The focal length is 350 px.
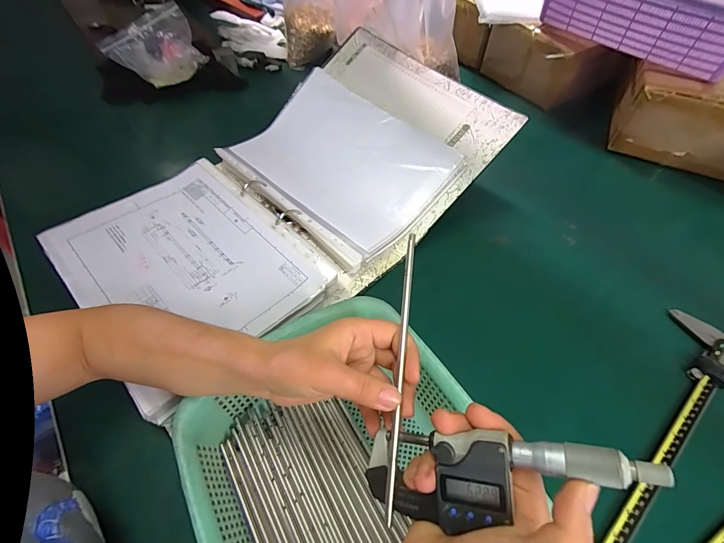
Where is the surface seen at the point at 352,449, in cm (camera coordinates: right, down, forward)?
(-0.9, 16.7, 32.9)

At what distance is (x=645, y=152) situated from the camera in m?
0.638

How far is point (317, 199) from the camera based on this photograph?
1.702 feet

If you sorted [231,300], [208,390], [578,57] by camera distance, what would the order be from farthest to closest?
[578,57], [231,300], [208,390]

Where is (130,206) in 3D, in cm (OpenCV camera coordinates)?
(-32.3, -9.1, 49.3)

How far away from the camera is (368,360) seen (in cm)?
26.8

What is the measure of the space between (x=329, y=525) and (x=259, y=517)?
57 mm

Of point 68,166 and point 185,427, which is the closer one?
point 185,427

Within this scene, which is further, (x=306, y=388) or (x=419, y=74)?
(x=419, y=74)

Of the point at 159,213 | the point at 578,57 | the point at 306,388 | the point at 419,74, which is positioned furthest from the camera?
the point at 578,57

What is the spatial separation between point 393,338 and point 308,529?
17.4cm

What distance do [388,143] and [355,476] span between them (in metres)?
0.436

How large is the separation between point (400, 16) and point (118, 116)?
23.37 inches

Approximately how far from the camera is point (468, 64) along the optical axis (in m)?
0.842

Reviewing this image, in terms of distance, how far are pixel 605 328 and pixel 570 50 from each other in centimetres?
55.7

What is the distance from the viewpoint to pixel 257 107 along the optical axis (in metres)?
0.782

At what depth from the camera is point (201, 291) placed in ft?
1.358

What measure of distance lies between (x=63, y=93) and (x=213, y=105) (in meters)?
0.286

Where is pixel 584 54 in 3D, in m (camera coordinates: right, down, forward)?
(0.434, -0.424, 0.688)

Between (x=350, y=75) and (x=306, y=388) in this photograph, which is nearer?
(x=306, y=388)

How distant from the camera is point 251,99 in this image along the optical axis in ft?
2.574

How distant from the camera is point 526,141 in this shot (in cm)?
65.6

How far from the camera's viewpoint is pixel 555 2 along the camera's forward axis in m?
0.651
